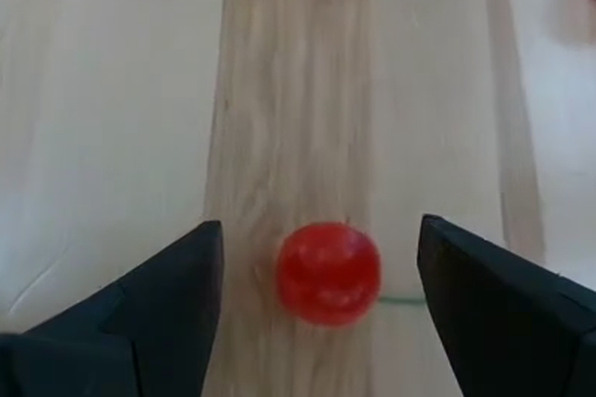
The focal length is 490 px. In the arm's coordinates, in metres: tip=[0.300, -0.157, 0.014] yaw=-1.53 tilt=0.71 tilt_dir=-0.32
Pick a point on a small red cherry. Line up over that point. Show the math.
Small red cherry: at (327, 273)
Where the gripper would land: (314, 241)
Offset right in the picture ~ 0.004 m
Offset up in the picture ~ -0.008 m
Picture right, in the arm's axes = (cos(yaw), sin(yaw)) = (cos(-1.53), sin(-1.53)) = (0.041, -0.999)
Picture up, in the arm's axes = (-sin(yaw), cos(yaw)) = (0.999, 0.041)
Move = offset right * picture right + offset up * picture up = 0.004 * (0.041, -0.999) + (-0.008) * (0.999, 0.041) = (-0.008, -0.004) m
Goal = tip + move = (0.300, -0.157) + (-0.008, -0.004) = (0.292, -0.161) m
Distance to move = sqrt((-0.008)**2 + (-0.004)**2) = 0.009 m
Lined up before moving (within 0.02 m)? 0.009 < 0.02, so yes
